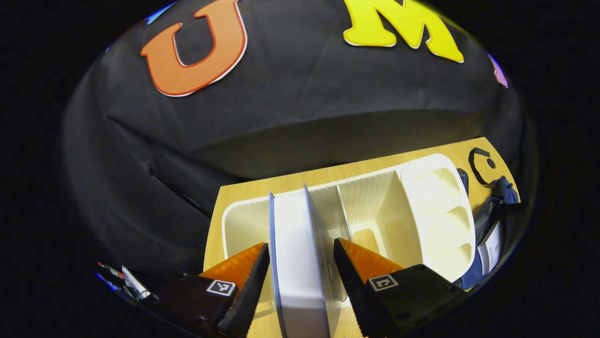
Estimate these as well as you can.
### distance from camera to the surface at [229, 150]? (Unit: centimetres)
39.1

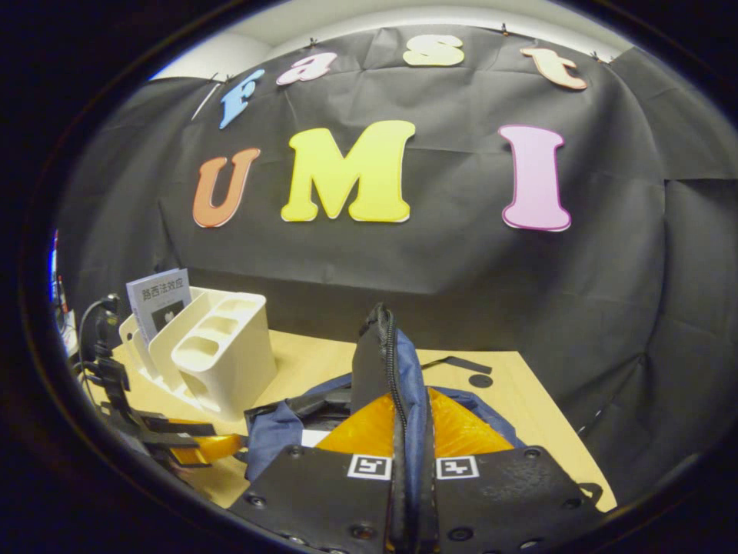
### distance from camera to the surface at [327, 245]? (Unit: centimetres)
63.1

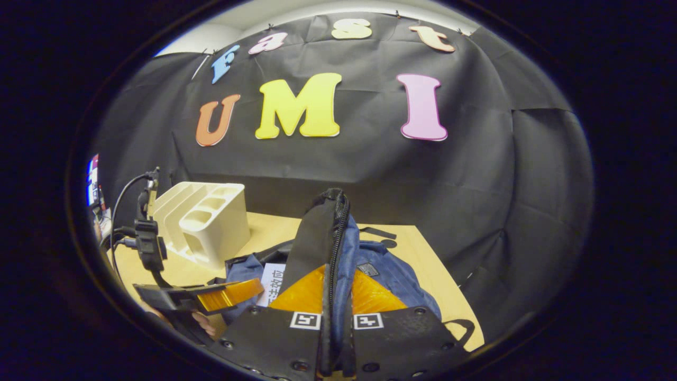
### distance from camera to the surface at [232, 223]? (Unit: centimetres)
39.6

